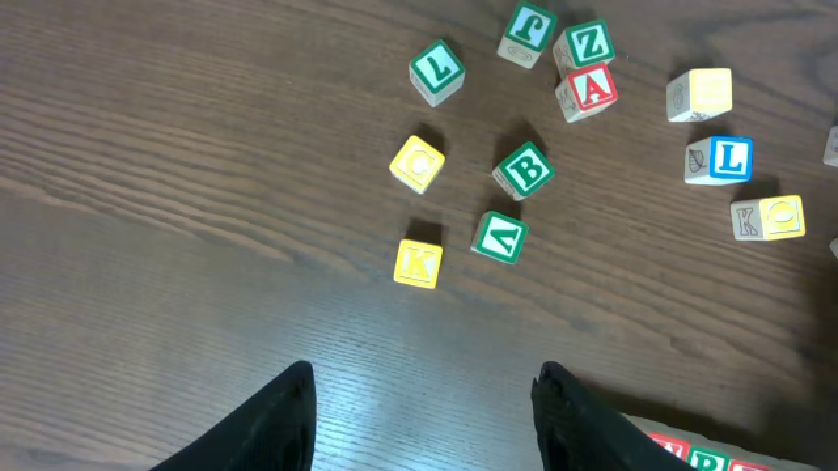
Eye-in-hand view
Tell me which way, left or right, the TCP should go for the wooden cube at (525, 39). The answer is right.
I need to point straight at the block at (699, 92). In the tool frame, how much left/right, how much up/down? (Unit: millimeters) To line the gripper up with the block at (699, 92) in its own frame, it should move 198 millimeters to the right and 32 millimeters up.
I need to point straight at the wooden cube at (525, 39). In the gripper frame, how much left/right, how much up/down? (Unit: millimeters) Move the gripper 74 millimeters to the right and 65 millimeters up.
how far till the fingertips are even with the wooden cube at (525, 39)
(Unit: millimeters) 261 millimeters more.
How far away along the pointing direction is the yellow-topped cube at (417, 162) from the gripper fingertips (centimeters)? The yellow-topped cube at (417, 162): 22.2 centimeters.
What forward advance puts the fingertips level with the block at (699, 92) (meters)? About 0.244 meters, forward only.
